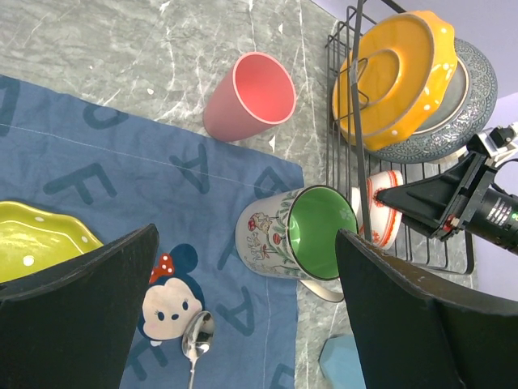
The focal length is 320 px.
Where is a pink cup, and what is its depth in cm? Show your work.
Position in the image: (254, 99)
Edge pixels: (224, 140), (281, 66)
Size in the image = sqrt((281 - 224)^2 + (140 - 66)^2) = 93 px
Physical size: about 10.9 cm
Depth = focal length * physical size / size in the image = 320 * 10.9 / 93 = 37.5 cm
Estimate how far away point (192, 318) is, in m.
0.343
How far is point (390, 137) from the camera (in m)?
0.417
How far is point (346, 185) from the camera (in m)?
0.527
